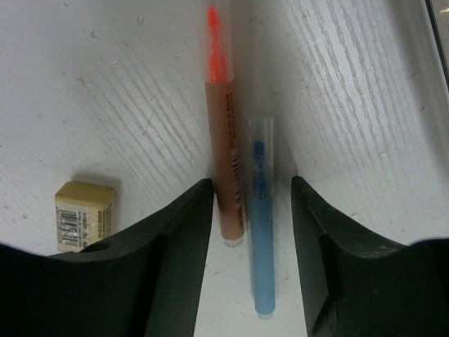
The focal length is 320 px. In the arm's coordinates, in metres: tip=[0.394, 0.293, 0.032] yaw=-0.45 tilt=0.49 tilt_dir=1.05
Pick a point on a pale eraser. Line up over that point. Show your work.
Pale eraser: at (84, 205)
Where the gripper would land: (252, 184)
Offset right in the picture ≈ -0.074 m
Offset up in the picture ≈ -0.003 m
Picture right, in the arm's axes = (cos(yaw), sin(yaw)) = (cos(-0.45), sin(-0.45)) = (0.900, -0.435)
Picture up, in the arm's axes = (-sin(yaw), cos(yaw)) = (0.435, 0.900)
Move = offset right * picture right + offset up * picture up = -0.074 * (0.900, -0.435) + (-0.003) * (0.435, 0.900) = (-0.068, 0.029) m
Target = tip + move = (0.394, 0.293) + (-0.068, 0.029) = (0.326, 0.322) m
Distance to move = sqrt((-0.068)^2 + 0.029^2) = 0.074 m
Lined up before the move (within 0.02 m)? 0.074 >= 0.02, so no
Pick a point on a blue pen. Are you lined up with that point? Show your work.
Blue pen: at (260, 124)
Where the gripper would land: (252, 184)
Offset right in the picture ≈ 0.005 m
Offset up in the picture ≈ 0.029 m
Picture right, in the arm's axes = (cos(yaw), sin(yaw)) = (cos(-0.45), sin(-0.45)) = (0.900, -0.435)
Picture up, in the arm's axes = (-sin(yaw), cos(yaw)) = (0.435, 0.900)
Move = offset right * picture right + offset up * picture up = 0.005 * (0.900, -0.435) + 0.029 * (0.435, 0.900) = (0.017, 0.024) m
Target = tip + move = (0.394, 0.293) + (0.017, 0.024) = (0.411, 0.317) m
Distance to move = sqrt(0.017^2 + 0.024^2) = 0.029 m
Lined up (within 0.02 m)? 0.029 >= 0.02, so no
